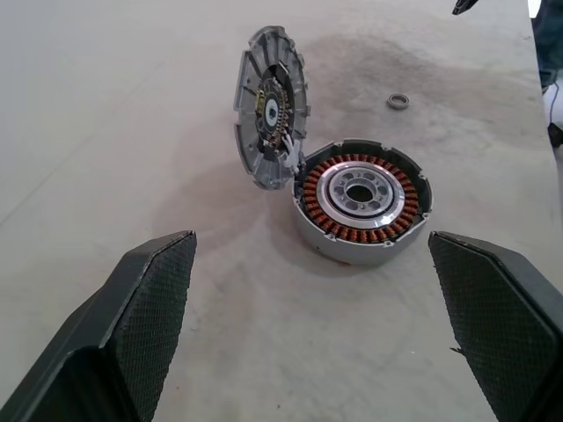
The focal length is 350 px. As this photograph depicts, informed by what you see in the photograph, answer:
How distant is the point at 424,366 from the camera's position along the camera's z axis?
0.612 ft

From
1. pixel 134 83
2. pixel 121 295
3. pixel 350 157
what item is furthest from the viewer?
pixel 134 83

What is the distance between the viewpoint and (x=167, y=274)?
0.083 metres

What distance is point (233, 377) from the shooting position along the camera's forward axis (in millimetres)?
186

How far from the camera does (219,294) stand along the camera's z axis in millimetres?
214

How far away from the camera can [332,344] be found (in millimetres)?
195

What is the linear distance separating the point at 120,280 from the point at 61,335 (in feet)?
0.047

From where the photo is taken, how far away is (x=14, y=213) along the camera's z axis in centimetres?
25.5

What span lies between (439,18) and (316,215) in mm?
360

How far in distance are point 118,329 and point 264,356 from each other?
0.145 meters

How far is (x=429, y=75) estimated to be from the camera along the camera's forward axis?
1.162 ft

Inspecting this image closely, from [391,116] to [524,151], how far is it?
113 millimetres

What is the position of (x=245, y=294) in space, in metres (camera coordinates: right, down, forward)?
(-0.023, 0.051, 0.214)

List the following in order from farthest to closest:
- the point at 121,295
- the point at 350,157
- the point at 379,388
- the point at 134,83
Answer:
the point at 134,83 → the point at 350,157 → the point at 379,388 → the point at 121,295

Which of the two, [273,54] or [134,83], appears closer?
[273,54]

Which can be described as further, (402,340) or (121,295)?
(402,340)

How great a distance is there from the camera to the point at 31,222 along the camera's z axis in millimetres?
250

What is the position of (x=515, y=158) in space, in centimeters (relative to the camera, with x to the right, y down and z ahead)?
(18.8, -4.3, 28.0)

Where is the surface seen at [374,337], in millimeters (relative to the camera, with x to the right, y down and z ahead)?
(51, 72, 197)

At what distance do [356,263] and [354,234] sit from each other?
1.9 cm

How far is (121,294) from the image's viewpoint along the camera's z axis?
66 millimetres

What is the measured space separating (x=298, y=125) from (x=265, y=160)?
49 millimetres

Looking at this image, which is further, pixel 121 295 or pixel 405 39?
pixel 405 39
